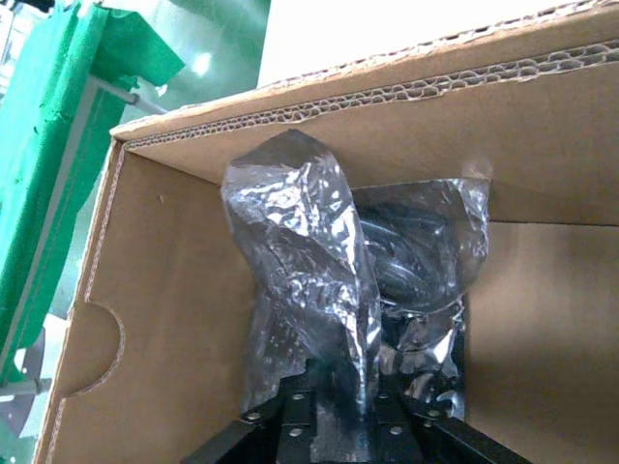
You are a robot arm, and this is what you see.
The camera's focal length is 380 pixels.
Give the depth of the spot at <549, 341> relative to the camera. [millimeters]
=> about 192 mm
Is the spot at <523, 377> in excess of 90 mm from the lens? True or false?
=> true
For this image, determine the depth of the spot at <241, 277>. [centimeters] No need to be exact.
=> about 27 cm
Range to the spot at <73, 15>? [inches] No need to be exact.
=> about 35 in
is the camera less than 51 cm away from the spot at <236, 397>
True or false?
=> true
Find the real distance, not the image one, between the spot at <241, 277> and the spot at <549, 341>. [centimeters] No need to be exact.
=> about 19 cm
